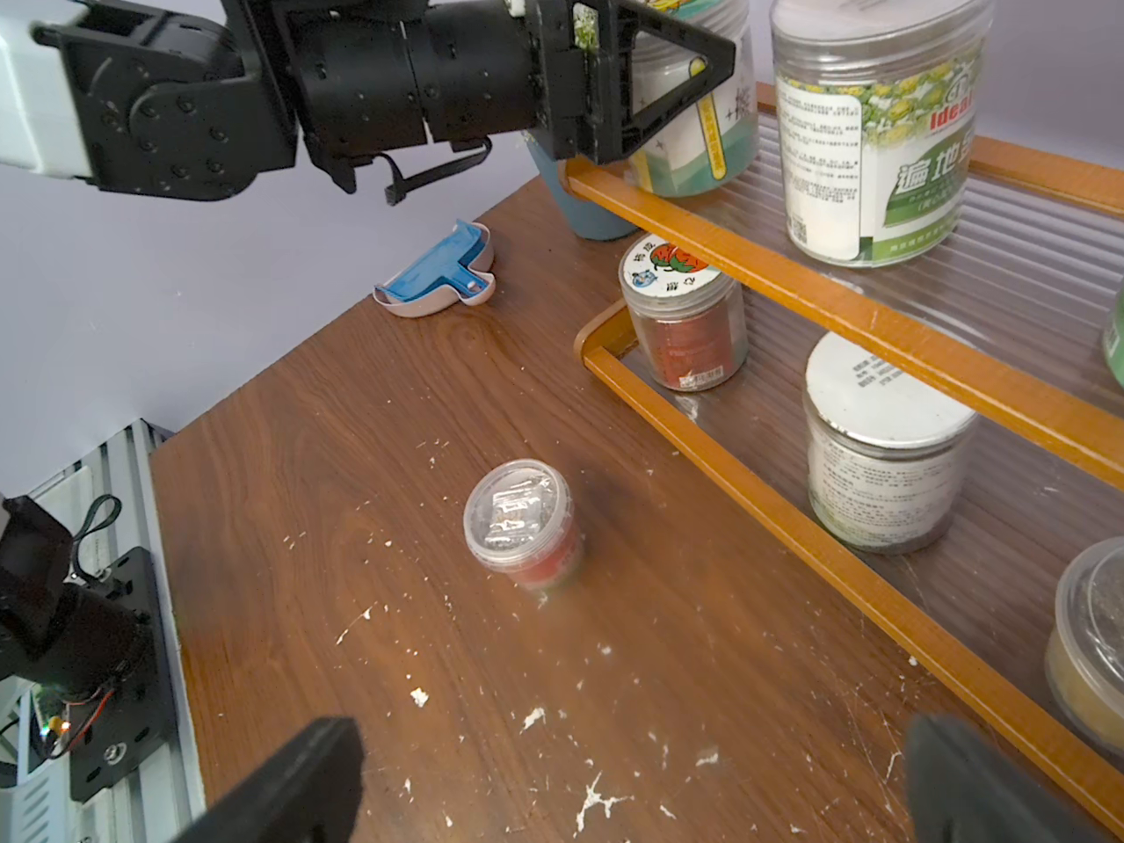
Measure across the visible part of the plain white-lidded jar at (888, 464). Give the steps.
Actual span: about 9.3 cm
Opposite edges: (806, 418), (955, 502)
Span in the image = sqrt((955 - 806)^2 + (502 - 418)^2) = 171 px
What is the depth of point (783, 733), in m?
0.320
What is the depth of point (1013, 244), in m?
0.271
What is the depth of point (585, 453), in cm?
48.2
